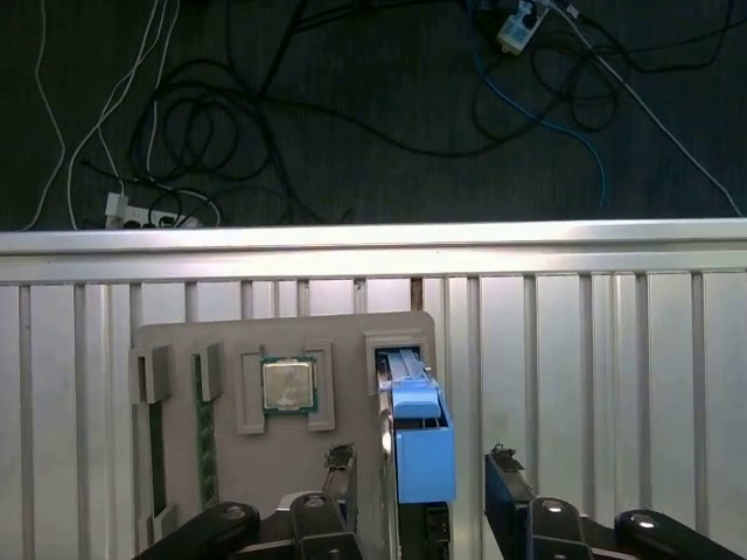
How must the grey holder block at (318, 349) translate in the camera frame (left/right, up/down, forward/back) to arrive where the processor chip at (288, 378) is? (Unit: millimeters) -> left by 19 millimeters; down by 19 millimeters; back by 3 millimeters
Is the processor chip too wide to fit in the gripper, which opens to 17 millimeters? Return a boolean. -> true
